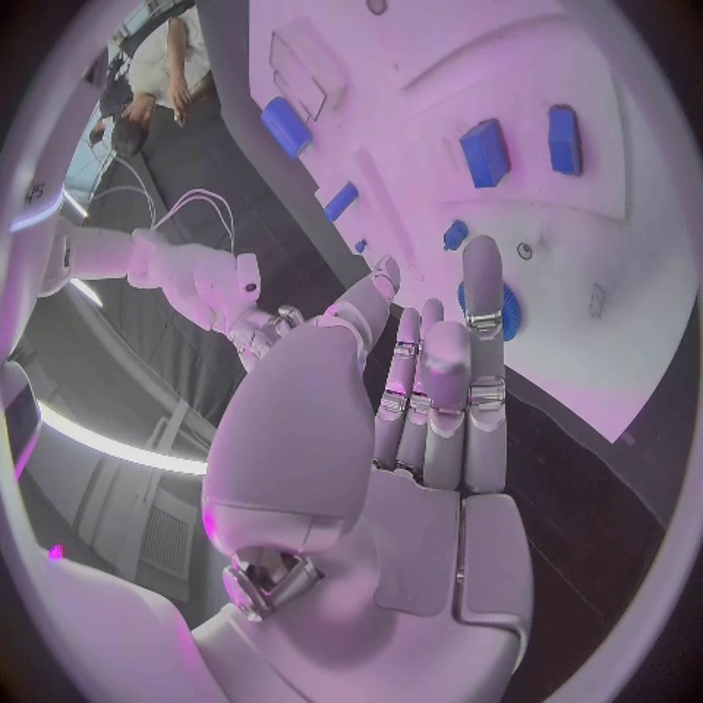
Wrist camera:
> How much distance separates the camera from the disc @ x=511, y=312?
11.4 centimetres
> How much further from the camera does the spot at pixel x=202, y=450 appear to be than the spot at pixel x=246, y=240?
83.9 centimetres
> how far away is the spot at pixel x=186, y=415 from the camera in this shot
197.3 centimetres
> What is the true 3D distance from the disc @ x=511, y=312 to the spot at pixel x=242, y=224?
134.8 centimetres
